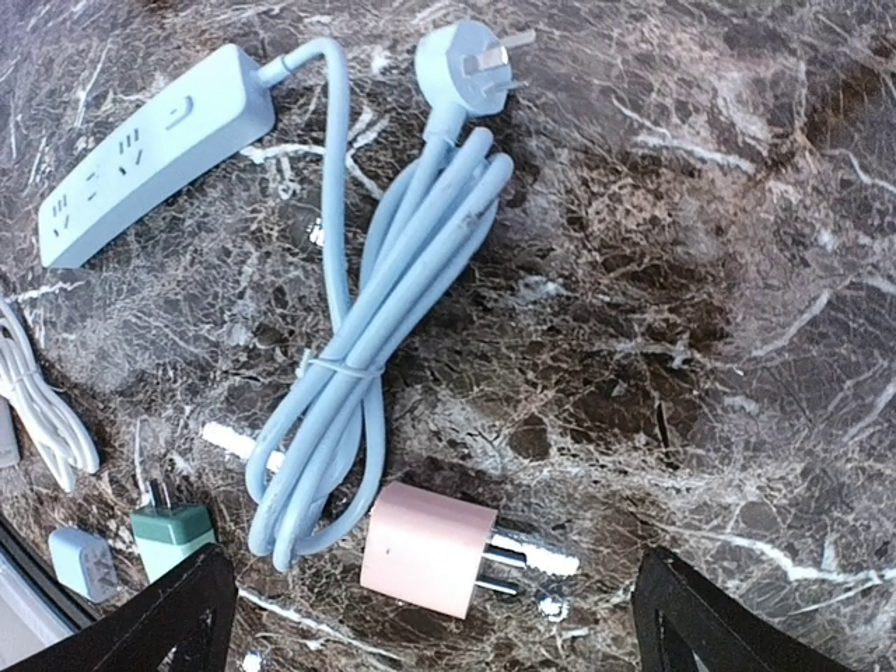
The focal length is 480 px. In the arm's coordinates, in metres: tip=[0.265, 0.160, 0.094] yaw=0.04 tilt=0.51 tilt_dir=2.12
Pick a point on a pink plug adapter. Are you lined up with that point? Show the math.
Pink plug adapter: pixel (427, 546)
Where the gripper would land: (496, 472)
Offset right in the image ≈ -0.020 m
Offset up in the image ≈ -0.020 m
Image right, in the arm's axes = (cos(yaw), sin(yaw)) = (cos(0.04), sin(0.04)) = (0.999, 0.040)
Image up, in the arm's axes = (-sin(yaw), cos(yaw)) = (-0.040, 0.999)
Move = offset right × image right + offset up × image up = -0.020 × (0.999, 0.040) + (-0.020) × (-0.040, 0.999) = (-0.019, -0.021) m
Target = tip + move = (0.265, 0.160) + (-0.019, -0.021) = (0.246, 0.139) m
Length of the move = √((-0.019)² + (-0.021)²) = 0.028 m
Lined up (within 0.02 m)? 0.028 ≥ 0.02, so no
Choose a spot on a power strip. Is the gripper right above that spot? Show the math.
Power strip: pixel (216, 108)
Where the gripper would land: (496, 472)
Offset right in the image ≈ -0.113 m
Offset up in the image ≈ 0.152 m
Image right, in the arm's axes = (cos(yaw), sin(yaw)) = (cos(0.04), sin(0.04)) = (0.999, 0.040)
Image up, in the arm's axes = (-sin(yaw), cos(yaw)) = (-0.040, 0.999)
Move = offset right × image right + offset up × image up = -0.113 × (0.999, 0.040) + 0.152 × (-0.040, 0.999) = (-0.119, 0.147) m
Target = tip + move = (0.265, 0.160) + (-0.119, 0.147) = (0.146, 0.307) m
Length of the move = √((-0.119)² + 0.147²) = 0.189 m
Lined up (within 0.02 m)? 0.189 ≥ 0.02, so no
